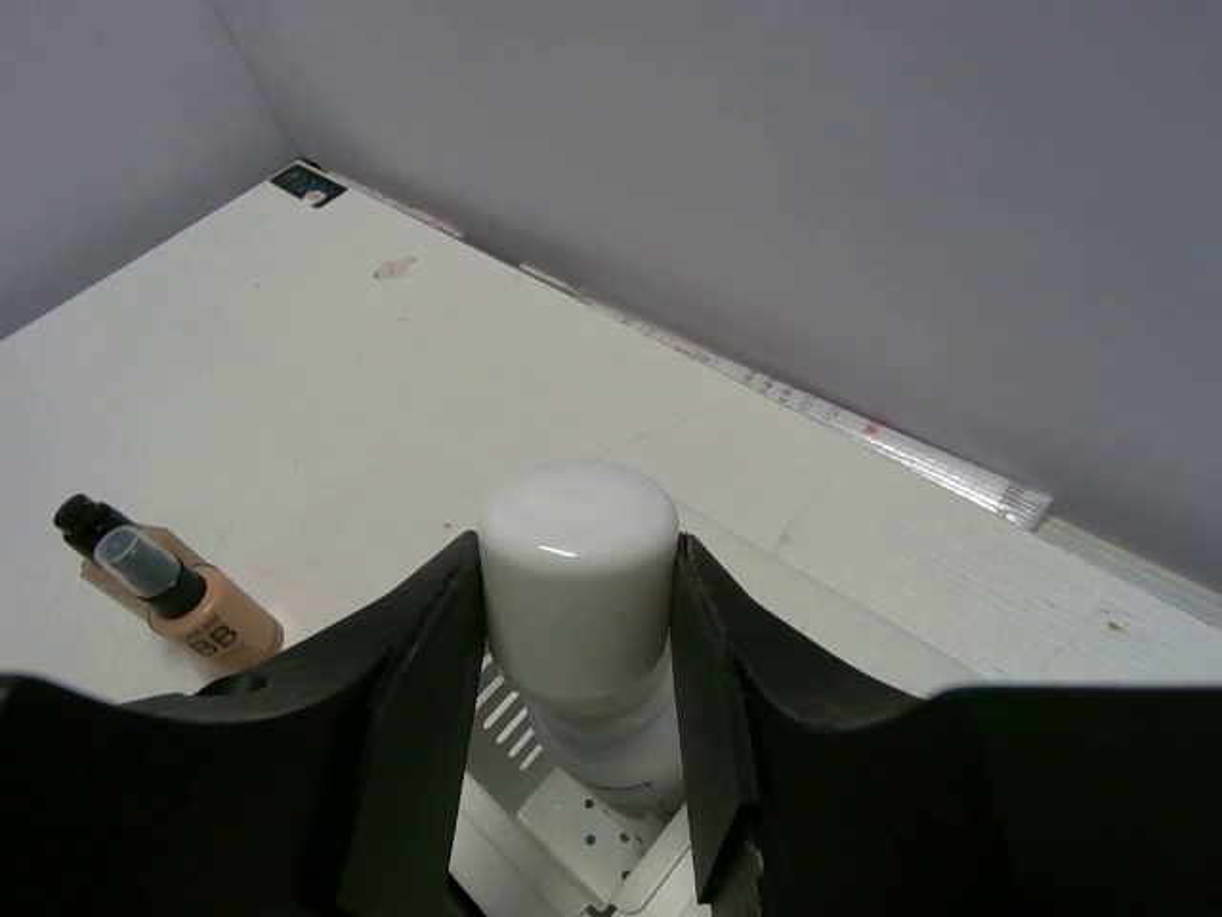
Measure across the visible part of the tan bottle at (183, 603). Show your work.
Actual size ≈ 3.4 cm
Endpoints: (166, 635), (205, 565)
Size in the image = √((205 − 166)² + (635 − 565)²) = 80 px
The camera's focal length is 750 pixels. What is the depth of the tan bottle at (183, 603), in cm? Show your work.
Distance from the camera = focal length × actual size ÷ size in the image = 750 × 3.4 ÷ 80 = 31.9 cm
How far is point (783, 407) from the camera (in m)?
0.396
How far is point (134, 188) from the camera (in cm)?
69.9
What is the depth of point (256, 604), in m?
0.362
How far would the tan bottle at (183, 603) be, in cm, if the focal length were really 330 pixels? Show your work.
Distance from the camera = focal length × actual size ÷ size in the image = 330 × 3.4 ÷ 80 = 14.0 cm
